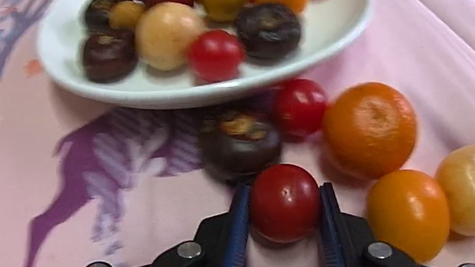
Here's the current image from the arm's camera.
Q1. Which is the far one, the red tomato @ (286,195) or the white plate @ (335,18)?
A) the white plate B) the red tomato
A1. A

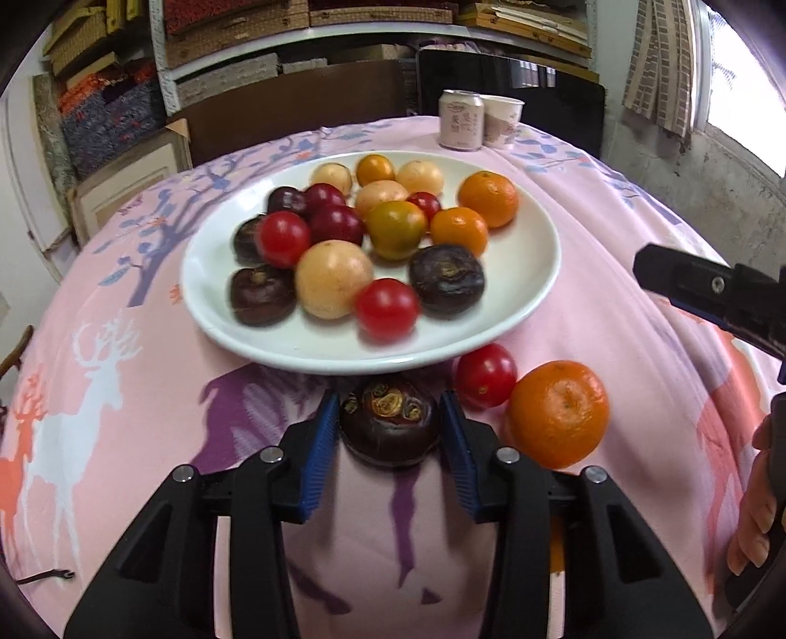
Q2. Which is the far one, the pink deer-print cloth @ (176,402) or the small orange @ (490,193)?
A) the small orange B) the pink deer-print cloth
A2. A

